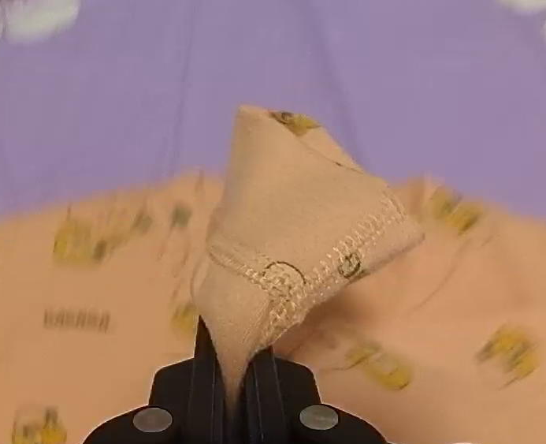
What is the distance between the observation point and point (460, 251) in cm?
19.9

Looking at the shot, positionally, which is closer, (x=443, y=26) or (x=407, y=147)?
(x=407, y=147)

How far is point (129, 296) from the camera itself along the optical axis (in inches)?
7.66

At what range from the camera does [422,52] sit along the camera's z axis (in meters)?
0.30

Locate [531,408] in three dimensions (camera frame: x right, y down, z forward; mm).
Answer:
(98, 70, 156)

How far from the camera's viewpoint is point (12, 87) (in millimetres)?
299

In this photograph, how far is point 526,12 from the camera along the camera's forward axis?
1.108 feet

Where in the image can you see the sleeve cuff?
(294, 228)

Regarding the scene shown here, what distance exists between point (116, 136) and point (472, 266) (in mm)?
198

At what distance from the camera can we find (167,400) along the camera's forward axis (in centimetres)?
8.8

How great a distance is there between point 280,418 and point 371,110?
0.21 meters

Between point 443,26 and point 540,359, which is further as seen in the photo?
point 443,26

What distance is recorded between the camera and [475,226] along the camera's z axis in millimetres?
207

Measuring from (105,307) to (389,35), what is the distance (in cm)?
25.3

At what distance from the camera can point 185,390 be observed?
91 mm

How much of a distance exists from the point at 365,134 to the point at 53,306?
0.580 ft

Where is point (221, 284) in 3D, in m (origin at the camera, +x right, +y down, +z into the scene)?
(-0.012, 0.014, 0.112)
